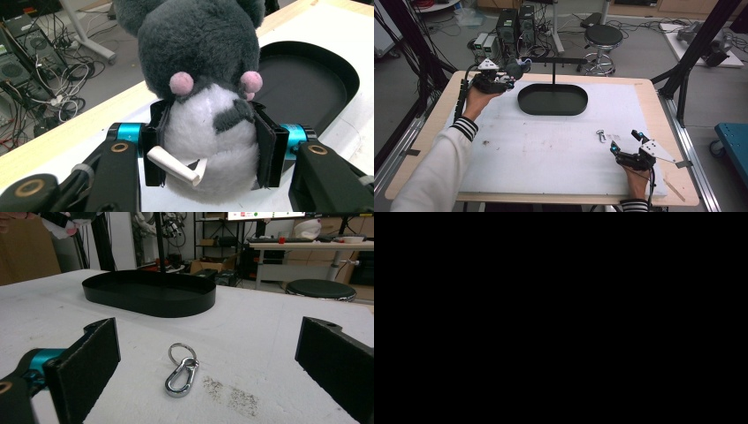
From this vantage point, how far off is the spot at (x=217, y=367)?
That's 19.6 cm.

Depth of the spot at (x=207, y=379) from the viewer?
Depth: 18.2 cm.

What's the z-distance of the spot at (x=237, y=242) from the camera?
Approximately 289.1 cm.

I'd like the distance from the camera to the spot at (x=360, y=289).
Estimated at 200.4 cm.

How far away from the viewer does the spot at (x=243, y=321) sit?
It's 28.7 cm away.

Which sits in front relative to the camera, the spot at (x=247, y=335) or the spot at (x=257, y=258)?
The spot at (x=247, y=335) is closer.

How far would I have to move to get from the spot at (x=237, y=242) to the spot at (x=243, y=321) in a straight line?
292.3 cm

